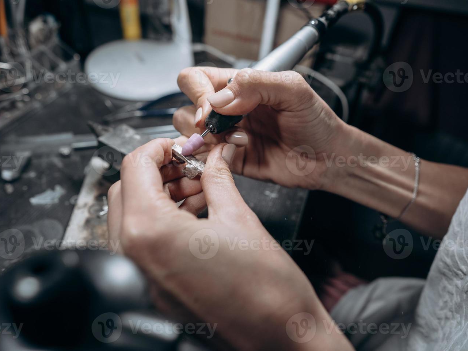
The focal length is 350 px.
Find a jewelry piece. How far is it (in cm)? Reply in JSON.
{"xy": [388, 219], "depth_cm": 28.4}
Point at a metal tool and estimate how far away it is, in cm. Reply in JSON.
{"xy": [290, 53], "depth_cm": 22.7}
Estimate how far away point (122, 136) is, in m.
0.230
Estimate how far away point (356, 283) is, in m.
0.268
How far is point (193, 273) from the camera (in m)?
0.149
